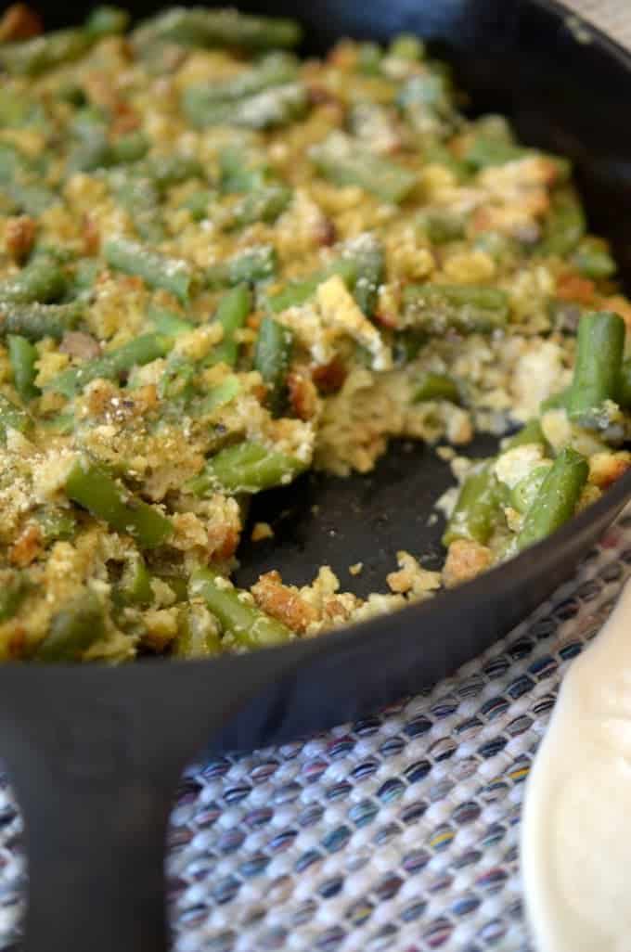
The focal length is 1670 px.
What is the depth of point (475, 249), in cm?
44.1
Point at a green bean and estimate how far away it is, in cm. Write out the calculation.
Position in the image: (218, 30)
Edges: (138, 28), (300, 32)
Size in the image = sqrt((300 - 138)^2 + (32 - 28)^2) = 162 px
Real size ≈ 4.7 cm
Distance = focal length * real size / size in the image = 1670 * 4.7 / 162 = 48.5 cm
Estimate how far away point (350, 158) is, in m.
0.459
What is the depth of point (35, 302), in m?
0.411
